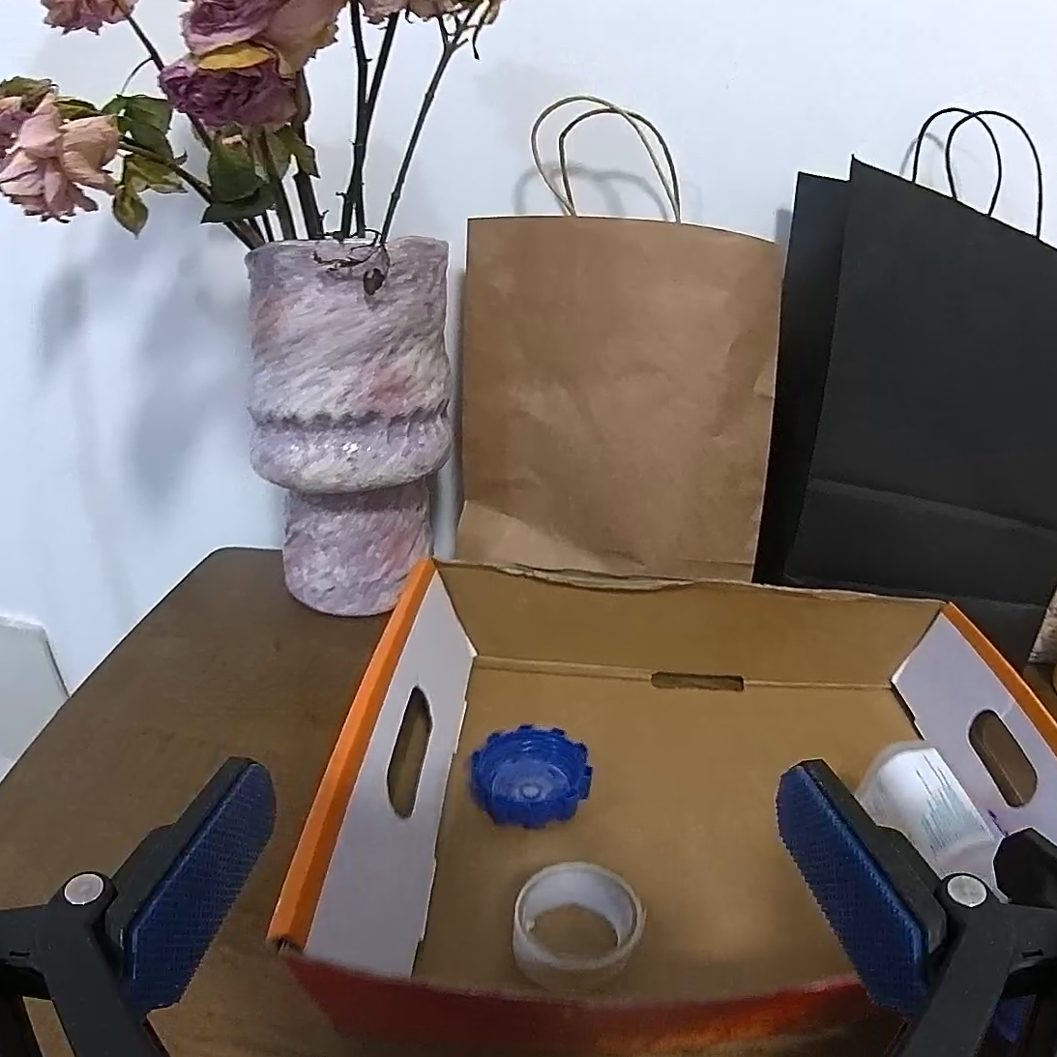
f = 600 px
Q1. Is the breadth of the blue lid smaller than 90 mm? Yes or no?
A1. Yes.

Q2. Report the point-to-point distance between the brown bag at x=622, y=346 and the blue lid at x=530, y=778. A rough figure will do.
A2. About 252 mm.

